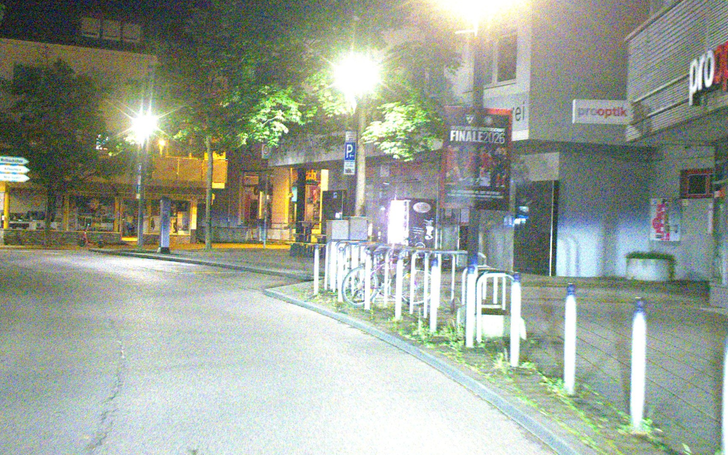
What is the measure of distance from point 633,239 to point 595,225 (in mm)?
1111

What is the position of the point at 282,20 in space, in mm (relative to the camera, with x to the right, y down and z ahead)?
(-1892, -4777, 33280)

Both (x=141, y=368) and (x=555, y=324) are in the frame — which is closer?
(x=141, y=368)

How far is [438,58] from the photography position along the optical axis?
33611 millimetres

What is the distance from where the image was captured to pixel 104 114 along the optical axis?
63439mm

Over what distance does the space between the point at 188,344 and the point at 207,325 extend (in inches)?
106

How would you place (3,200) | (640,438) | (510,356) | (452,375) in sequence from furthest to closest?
(3,200) → (510,356) → (452,375) → (640,438)

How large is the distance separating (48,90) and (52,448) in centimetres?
5773

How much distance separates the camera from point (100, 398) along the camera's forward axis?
12.0m

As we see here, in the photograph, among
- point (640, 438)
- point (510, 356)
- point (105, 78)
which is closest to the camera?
point (640, 438)

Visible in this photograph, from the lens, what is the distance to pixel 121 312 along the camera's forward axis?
869 inches

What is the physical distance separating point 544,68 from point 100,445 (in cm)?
2562

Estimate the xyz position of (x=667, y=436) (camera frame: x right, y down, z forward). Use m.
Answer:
(2.04, 1.40, 9.65)

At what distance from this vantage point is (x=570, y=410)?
1095cm

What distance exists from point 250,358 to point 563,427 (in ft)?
20.1

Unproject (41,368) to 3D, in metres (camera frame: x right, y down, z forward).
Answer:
(-3.24, 1.40, 14.31)

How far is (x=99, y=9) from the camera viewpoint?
6957cm

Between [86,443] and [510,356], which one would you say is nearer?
[86,443]

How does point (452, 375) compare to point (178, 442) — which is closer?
point (178, 442)

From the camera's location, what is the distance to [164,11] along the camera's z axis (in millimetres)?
73552

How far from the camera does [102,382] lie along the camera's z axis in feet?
42.8

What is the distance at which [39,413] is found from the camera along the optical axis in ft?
36.5

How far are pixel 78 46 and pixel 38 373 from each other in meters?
56.9
